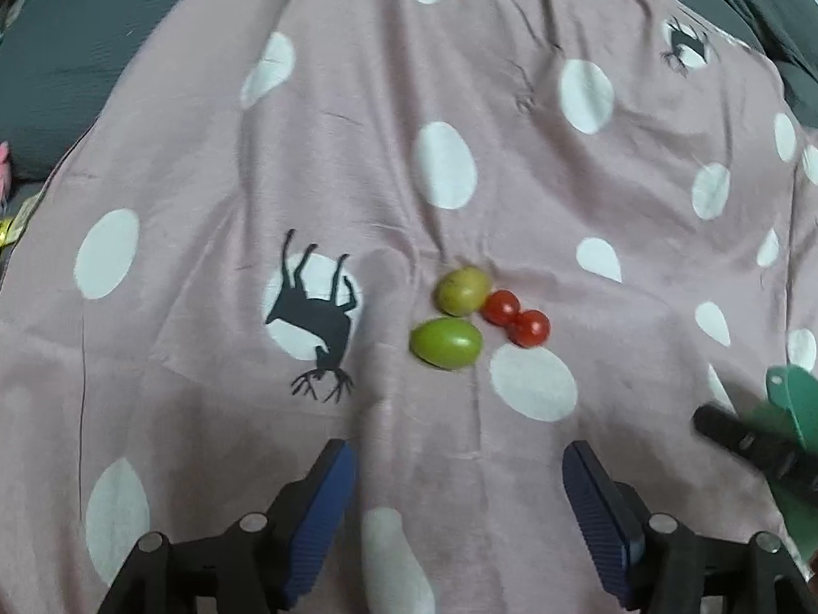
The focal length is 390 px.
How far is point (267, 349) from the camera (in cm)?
20.7
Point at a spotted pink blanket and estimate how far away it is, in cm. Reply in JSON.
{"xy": [526, 115], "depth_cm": 29.9}
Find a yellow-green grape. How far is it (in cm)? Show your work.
Location: (442, 342)
Endpoints: (439, 367), (451, 318)
Apparent size = sqrt((451 - 439)^2 + (367 - 318)^2) = 50 px
Physical size ≈ 3.2 cm
Depth = focal length * physical size / apparent size = 390 * 3.2 / 50 = 25.0 cm
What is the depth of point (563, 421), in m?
0.254
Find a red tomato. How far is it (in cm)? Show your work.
Location: (529, 327)
Endpoints: (516, 343), (544, 314)
Apparent size = sqrt((544 - 516)^2 + (343 - 314)^2) = 40 px
Physical size ≈ 3.0 cm
Depth = focal length * physical size / apparent size = 390 * 3.0 / 40 = 29.2 cm
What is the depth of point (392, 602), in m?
0.121
